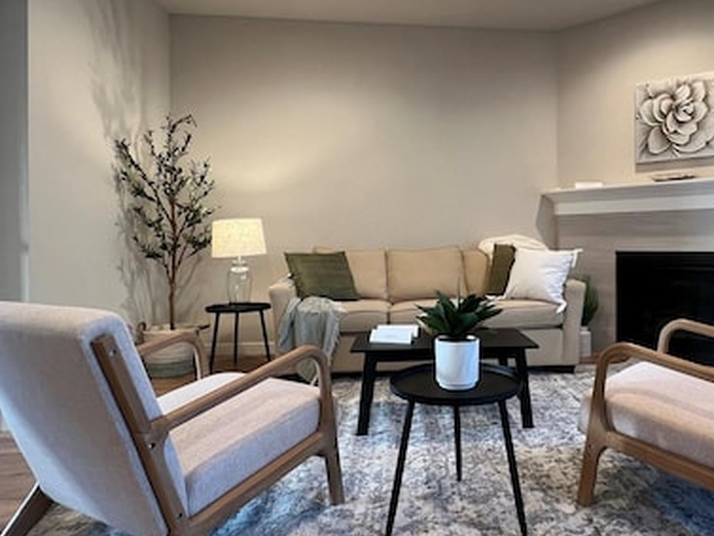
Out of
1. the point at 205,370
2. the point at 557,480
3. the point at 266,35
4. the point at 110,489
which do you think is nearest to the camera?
the point at 110,489

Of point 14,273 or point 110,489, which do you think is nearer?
point 110,489

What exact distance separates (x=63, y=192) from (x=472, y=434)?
247 centimetres

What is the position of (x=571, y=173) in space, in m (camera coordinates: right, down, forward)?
(1.87, -0.83, 4.46)

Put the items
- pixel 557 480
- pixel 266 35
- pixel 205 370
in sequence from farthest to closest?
pixel 266 35
pixel 205 370
pixel 557 480

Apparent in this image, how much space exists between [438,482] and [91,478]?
1.19 meters

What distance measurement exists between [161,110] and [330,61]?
1379 millimetres

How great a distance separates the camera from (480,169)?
4.64 meters

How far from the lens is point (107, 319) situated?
55.9 inches

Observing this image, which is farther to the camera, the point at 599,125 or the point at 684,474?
the point at 599,125

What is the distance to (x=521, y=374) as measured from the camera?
261cm

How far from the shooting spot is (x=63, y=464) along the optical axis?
5.44 feet

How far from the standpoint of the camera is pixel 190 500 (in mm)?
1601

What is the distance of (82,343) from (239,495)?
66 cm

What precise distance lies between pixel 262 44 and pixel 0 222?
2505 mm

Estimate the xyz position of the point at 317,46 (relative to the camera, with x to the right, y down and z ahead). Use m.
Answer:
(-0.30, -1.87, 4.63)

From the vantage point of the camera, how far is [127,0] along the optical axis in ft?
12.8

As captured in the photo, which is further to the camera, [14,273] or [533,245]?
[533,245]

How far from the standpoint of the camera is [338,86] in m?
4.65

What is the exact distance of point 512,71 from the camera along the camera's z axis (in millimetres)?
4576

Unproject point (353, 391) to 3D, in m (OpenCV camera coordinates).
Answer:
(0.01, 0.76, 3.53)

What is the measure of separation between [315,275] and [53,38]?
2.03m

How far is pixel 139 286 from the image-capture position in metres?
4.15
